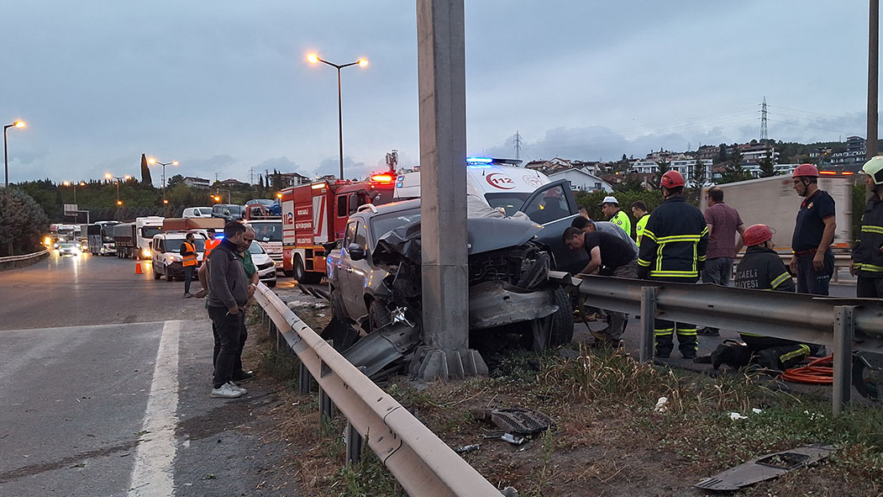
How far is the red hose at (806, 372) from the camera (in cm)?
569.1
